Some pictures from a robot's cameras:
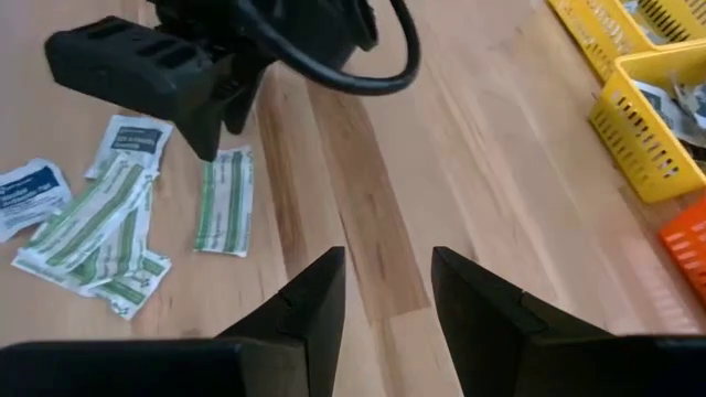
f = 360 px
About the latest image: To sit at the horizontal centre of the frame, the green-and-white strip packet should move right.
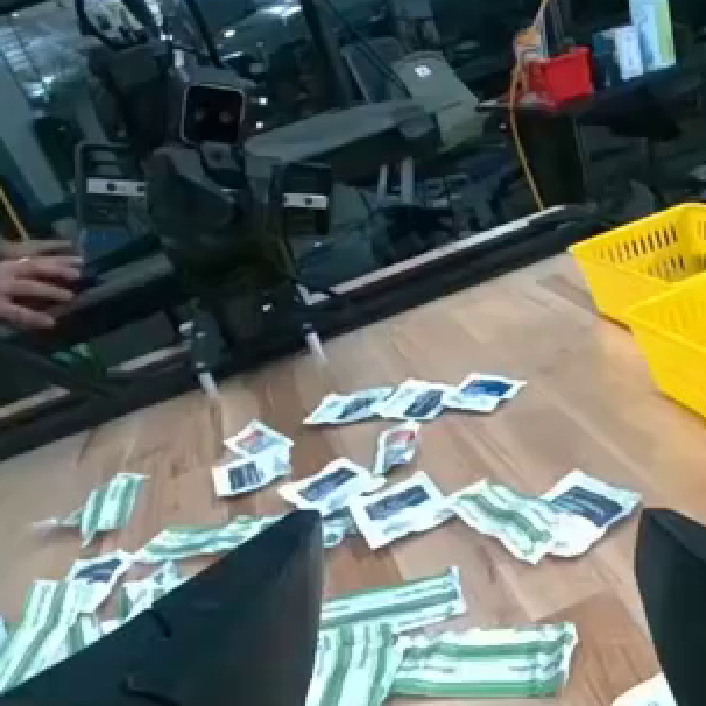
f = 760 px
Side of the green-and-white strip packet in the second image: right.
